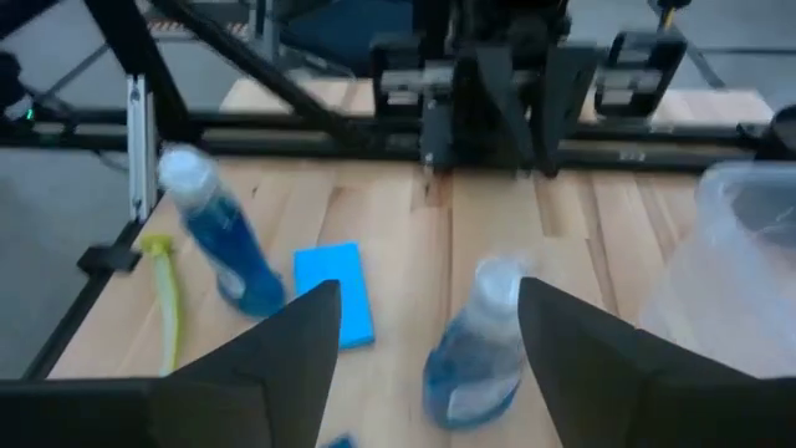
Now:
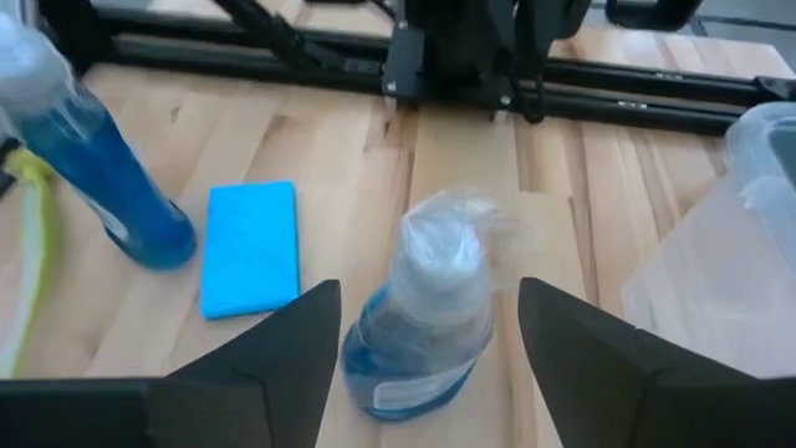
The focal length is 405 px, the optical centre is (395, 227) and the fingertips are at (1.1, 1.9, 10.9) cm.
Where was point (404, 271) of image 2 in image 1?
[476, 306]
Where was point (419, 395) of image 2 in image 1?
[483, 403]
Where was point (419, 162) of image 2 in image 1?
[457, 217]
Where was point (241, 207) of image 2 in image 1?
[320, 266]
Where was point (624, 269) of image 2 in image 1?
[640, 296]
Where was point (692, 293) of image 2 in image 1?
[692, 311]
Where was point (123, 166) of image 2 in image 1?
[248, 242]
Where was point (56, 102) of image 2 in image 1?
[214, 203]
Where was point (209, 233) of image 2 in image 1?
[296, 289]
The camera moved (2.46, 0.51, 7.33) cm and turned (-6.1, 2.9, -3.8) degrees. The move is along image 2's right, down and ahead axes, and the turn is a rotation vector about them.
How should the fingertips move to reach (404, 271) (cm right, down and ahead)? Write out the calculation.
Same point in image 1: (476, 306)
Lens distortion: small
Without the rotation = (476, 306) rotated by (6.1, -2.9, 3.8) degrees = (450, 266)
Disparity in x = 450 - 404 = 46 px
Pixels from centre = 450 - 395 = 55 px
Depth = (focal length × move right - pixels from centre × move ahead) / disparity = (405 × 2.46 - 55 × 7.33) / 46 = (996.3 - 403.15) / 46 = 593.15 / 46 = 12.9 cm
Right of the camera = (x - centre x) × depth / focal length = (404 - 395) × 12.9 / 405 = 0.3 cm
Down from the camera = (y - centre y) × depth / focal length = (271 - 227) × 12.9 / 405 = 1.4 cm
From the fingertips = (right, down, depth) - fingertips = (0.3, 1.4, 12.9) - (1.1, 1.9, 10.9) = (-0.8, -0.5, 2.0) cm
Is that point where the fingertips would close? no
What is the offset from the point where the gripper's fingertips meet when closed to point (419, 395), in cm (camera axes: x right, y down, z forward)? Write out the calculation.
Same point in image 1: (483, 403)
Lens distortion: small
Without the rotation = (483, 403) rotated by (6.1, -2.9, 3.8) degrees = (449, 357)
Disparity in y = 357 - 395 = -38 px
Pixels from centre = 357 - 227 = 130 px
Depth = (focal length × move down - pixels from centre × move ahead) / disparity = (405 × 0.51 - 130 × 7.33) / (-38) = (206.55 - 952.9) / (-38) = -746.35 / (-38) = 19.6 cm
Right of the camera = (x - centre x) × depth / focal length = (419 - 395) × 19.6 / 405 = 1.2 cm
Down from the camera = (y - centre y) × depth / focal length = (395 - 227) × 19.6 / 405 = 8.1 cm
From the fingertips = (right, down, depth) - fingertips = (1.2, 8.1, 19.6) - (1.1, 1.9, 10.9) = (0.1, 6.2, 8.7) cm
Is that point where the fingertips would close? no
